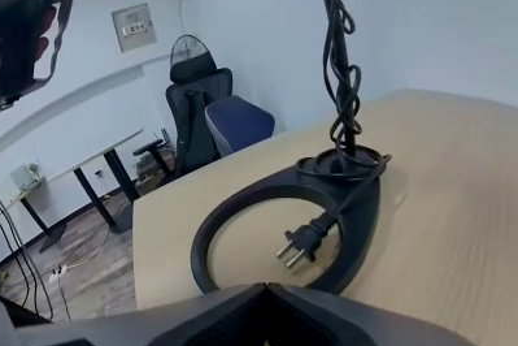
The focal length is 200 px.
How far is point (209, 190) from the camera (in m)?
0.264
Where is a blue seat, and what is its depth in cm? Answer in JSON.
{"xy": [236, 122], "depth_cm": 81.4}
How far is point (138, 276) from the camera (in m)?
0.155
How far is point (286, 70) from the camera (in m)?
1.223
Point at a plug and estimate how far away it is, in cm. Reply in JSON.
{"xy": [309, 236], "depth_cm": 13.7}
